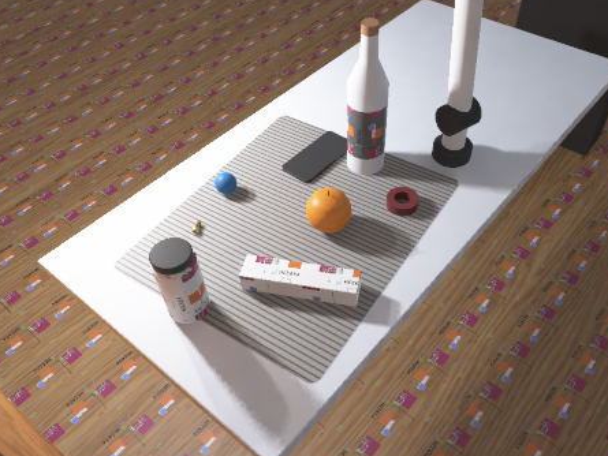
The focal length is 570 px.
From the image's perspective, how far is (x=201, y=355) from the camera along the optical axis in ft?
2.873

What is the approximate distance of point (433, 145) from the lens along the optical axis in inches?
44.96

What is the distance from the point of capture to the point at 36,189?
247.0 centimetres

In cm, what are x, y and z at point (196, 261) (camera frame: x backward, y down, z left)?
(-84.6, 5.0, 16.0)

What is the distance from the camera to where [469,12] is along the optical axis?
935 millimetres

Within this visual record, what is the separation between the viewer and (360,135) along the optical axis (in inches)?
42.15

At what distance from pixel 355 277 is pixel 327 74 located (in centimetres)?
66.2

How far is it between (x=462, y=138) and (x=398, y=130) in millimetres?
169

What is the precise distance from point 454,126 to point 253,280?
0.478 meters

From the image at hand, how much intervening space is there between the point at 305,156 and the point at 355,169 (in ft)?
0.368

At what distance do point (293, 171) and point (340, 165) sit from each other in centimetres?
10.0

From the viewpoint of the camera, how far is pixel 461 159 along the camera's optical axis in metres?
1.120

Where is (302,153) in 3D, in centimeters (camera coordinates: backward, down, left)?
(-118.0, -15.4, 0.2)

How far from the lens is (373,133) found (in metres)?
1.064

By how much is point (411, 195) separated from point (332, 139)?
238mm

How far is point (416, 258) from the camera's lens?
984mm

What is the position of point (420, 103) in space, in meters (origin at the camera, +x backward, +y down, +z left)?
(-1.295, -0.285, -0.266)

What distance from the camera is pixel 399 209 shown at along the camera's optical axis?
3.423 feet
